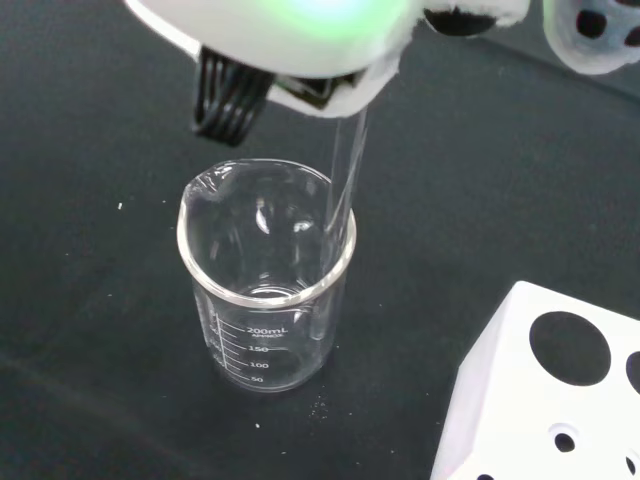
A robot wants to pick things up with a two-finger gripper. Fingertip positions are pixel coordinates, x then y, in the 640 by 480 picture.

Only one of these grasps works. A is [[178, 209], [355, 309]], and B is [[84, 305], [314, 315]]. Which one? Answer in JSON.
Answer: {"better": "A", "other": "finger_hits_object"}

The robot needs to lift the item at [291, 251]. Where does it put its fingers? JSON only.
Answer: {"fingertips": [[158, 264], [373, 257]]}

